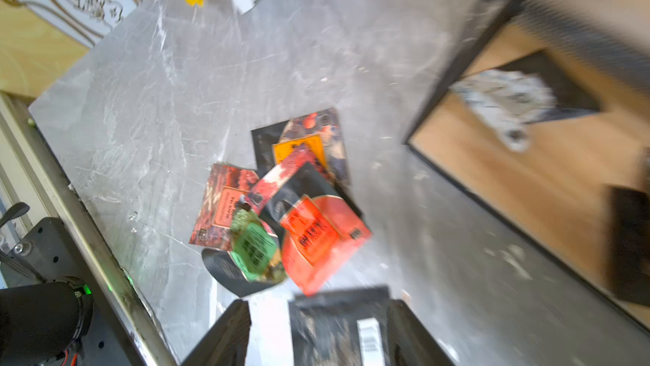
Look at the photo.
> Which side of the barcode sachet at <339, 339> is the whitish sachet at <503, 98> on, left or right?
Right.
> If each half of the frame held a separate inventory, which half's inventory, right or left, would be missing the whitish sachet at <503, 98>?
Left.
